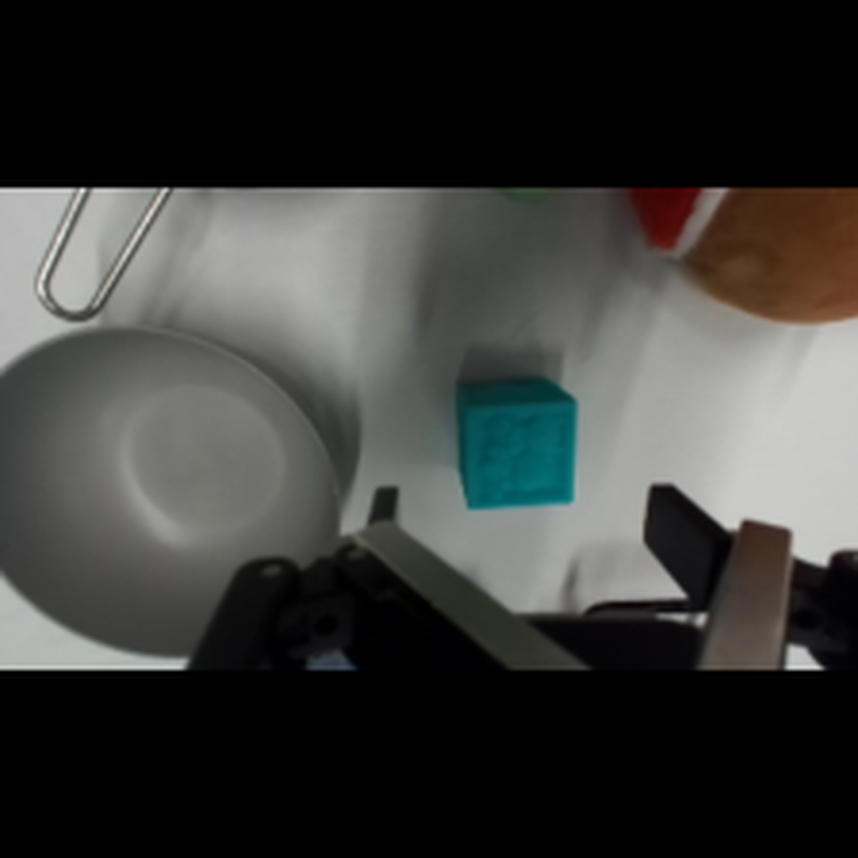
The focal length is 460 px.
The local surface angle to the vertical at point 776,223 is 37°.
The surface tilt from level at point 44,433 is 66°.
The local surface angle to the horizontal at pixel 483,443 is 2°.
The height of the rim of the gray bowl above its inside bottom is 52 mm.
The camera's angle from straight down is 16°.
